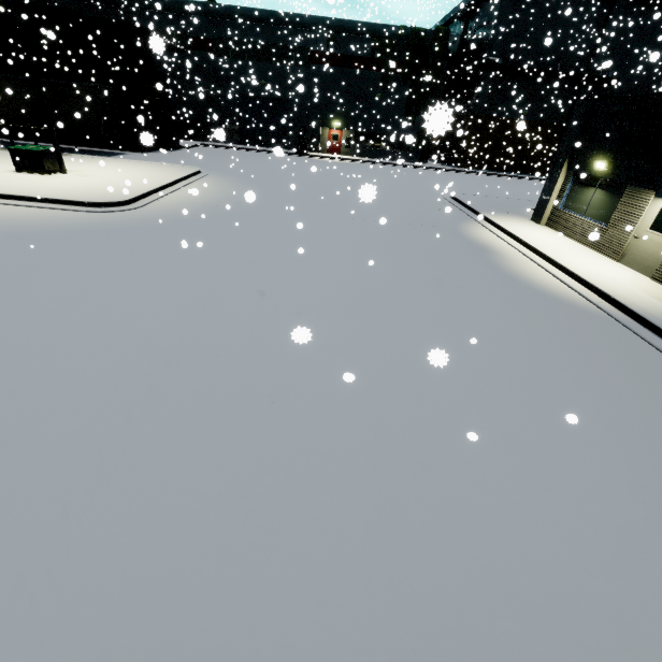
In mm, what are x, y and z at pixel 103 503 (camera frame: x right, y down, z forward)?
(-2369, 1799, 3568)

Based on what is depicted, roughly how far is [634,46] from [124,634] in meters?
51.6

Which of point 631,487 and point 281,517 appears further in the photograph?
point 631,487

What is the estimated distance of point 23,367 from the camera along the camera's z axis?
521cm

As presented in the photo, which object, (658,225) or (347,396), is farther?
(658,225)

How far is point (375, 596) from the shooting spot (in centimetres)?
310

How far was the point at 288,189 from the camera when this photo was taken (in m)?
19.3

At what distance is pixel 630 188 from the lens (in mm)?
11817

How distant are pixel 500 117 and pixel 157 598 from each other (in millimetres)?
44868

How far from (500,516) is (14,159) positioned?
21735mm

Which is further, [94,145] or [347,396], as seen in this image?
[94,145]

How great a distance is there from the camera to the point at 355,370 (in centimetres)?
590

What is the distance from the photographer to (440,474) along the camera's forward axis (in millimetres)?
4262

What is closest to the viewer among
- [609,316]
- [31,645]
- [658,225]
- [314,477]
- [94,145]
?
[31,645]

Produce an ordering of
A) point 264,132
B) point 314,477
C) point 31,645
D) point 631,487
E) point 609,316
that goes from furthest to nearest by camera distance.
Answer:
point 264,132 > point 609,316 > point 631,487 > point 314,477 > point 31,645

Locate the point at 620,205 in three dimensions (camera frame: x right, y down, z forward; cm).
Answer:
(1018, -440, 1214)

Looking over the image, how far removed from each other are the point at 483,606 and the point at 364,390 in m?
2.95

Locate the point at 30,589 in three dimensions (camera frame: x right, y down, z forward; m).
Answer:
(-2.55, 2.20, 2.90)

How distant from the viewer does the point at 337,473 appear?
13.6ft

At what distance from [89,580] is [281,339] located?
4.23 meters

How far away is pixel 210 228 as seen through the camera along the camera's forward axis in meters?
11.9

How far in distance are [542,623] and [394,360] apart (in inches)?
153

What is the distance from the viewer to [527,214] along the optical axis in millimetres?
18177
